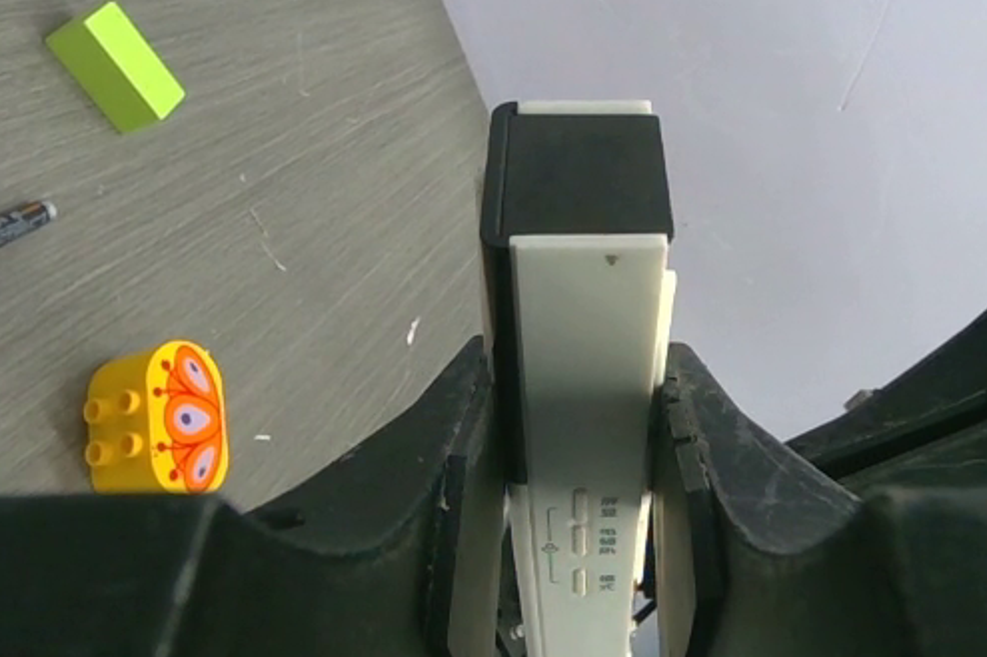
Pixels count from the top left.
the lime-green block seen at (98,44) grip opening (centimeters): 3
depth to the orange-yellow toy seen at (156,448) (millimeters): 320
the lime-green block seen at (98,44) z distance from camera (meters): 0.36
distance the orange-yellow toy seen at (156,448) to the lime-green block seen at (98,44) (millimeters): 171
